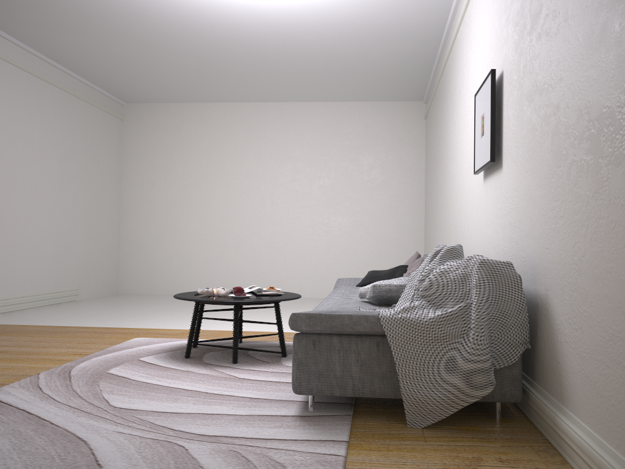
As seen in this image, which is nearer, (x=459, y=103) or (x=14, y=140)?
(x=459, y=103)

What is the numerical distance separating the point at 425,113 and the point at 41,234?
574 cm

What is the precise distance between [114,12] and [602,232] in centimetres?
544

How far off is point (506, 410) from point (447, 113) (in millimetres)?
3939

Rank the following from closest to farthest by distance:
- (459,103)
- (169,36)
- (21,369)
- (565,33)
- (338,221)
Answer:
(565,33)
(21,369)
(459,103)
(169,36)
(338,221)

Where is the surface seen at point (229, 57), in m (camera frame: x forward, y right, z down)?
(6.87, -1.33, -2.25)

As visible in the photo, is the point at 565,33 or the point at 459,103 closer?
the point at 565,33

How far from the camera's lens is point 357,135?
347 inches

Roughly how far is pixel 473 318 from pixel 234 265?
6.91 metres

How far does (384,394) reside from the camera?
253cm

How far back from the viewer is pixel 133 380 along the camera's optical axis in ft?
10.4

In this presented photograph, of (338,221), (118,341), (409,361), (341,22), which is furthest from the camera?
(338,221)

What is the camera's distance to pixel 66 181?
24.7 ft

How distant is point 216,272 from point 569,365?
742cm

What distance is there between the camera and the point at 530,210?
2.67 meters

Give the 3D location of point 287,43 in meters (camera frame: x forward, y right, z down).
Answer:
(6.35, -0.55, -2.25)

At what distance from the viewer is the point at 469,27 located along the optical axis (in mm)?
4567

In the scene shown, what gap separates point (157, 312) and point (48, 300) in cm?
168

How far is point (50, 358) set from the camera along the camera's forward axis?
3.80 meters

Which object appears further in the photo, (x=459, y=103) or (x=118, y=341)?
(x=459, y=103)

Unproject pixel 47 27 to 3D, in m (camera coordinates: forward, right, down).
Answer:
(6.01, -3.18, -2.30)

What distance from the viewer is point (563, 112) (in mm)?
2219

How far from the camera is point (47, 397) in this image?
2776 mm
